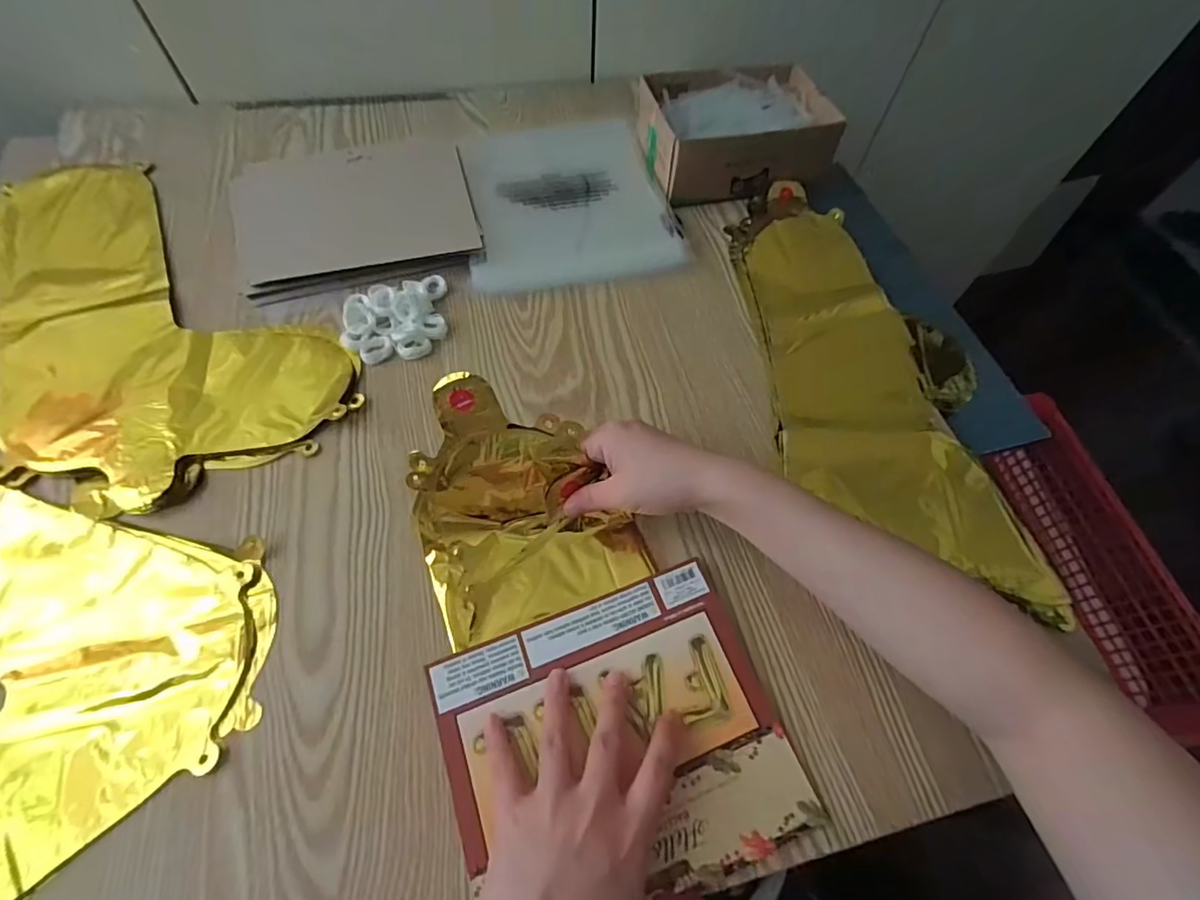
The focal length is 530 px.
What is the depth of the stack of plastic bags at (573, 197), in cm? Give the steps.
Endpoints: (470, 270), (685, 241)
True size ≈ 22.6 cm
Size in pixels = sqrt((685 - 470)^2 + (270 - 241)^2) = 217 px
Depth = focal length * true size / size in pixels = 530 * 22.6 / 217 = 55.2 cm
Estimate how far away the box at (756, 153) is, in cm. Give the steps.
Endpoints: (639, 141), (845, 120)
True size ≈ 22.1 cm
Size in pixels = sqrt((845 - 639)^2 + (141 - 120)^2) = 207 px
Depth = focal length * true size / size in pixels = 530 * 22.1 / 207 = 56.6 cm
